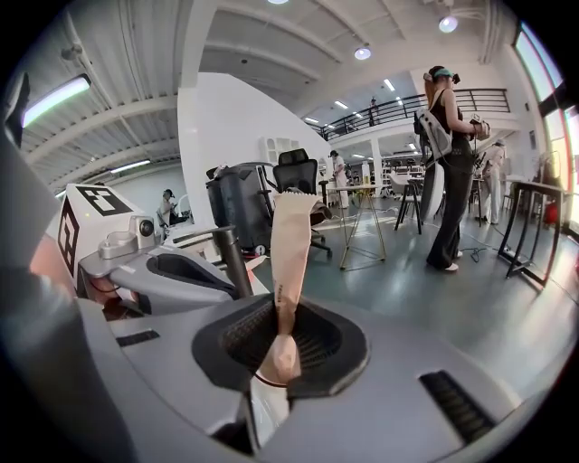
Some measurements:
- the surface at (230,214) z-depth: 4.9 feet
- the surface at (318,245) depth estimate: 4.4 feet
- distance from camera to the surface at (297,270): 0.3 feet
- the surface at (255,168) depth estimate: 4.6 feet
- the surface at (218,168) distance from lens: 4.7 feet
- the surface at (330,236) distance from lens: 6.0 feet
